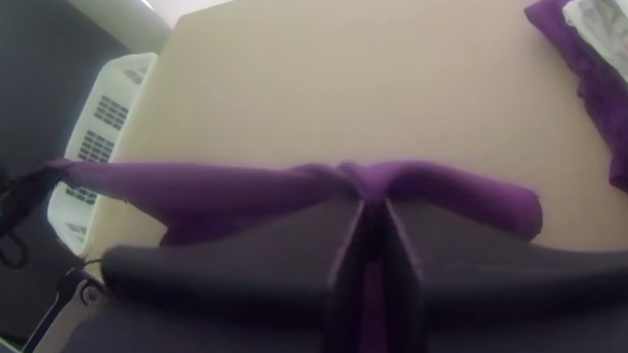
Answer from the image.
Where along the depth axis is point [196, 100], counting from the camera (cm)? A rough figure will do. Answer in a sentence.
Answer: The depth is 71 cm.
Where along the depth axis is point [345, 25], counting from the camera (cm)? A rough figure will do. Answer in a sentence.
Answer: The depth is 55 cm.
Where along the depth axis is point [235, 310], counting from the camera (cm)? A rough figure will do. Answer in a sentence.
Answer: The depth is 4 cm.
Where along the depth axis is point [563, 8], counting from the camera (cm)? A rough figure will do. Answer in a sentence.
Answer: The depth is 30 cm.
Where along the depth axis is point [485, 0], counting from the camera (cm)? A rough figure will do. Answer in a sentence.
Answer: The depth is 42 cm.
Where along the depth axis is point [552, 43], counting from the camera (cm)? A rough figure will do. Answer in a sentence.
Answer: The depth is 33 cm.
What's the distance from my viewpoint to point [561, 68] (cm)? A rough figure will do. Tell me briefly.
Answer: Maybe 34 cm.
